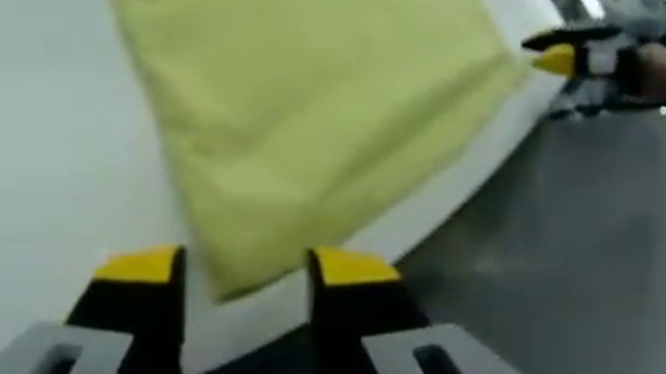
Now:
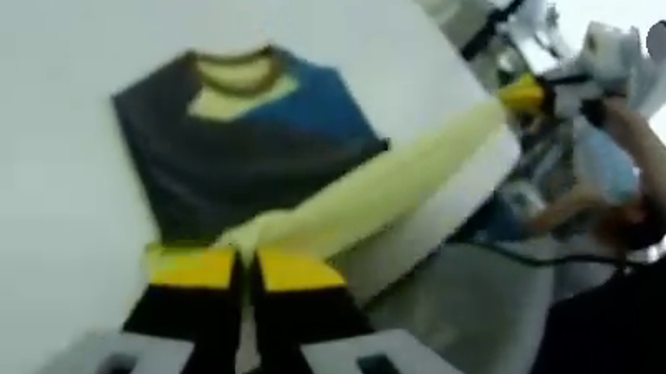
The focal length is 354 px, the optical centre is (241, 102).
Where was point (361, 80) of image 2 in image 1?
out of view
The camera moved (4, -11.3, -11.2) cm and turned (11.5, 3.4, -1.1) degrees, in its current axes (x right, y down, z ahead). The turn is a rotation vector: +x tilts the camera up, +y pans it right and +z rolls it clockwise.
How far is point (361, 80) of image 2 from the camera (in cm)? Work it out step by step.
Match in image 1: out of view, so can't triangulate
Estimated depth ~ 54.2 cm
